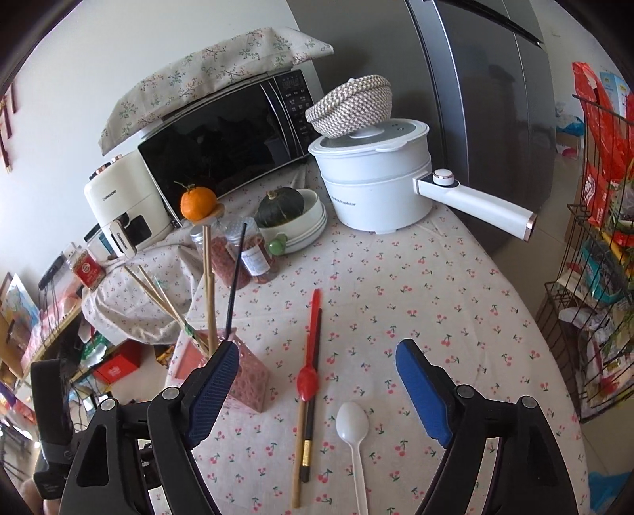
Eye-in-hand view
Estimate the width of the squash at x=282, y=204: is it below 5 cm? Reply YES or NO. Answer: NO
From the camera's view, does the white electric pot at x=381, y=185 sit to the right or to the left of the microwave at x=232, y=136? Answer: right
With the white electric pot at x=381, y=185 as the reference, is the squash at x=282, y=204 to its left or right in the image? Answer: left
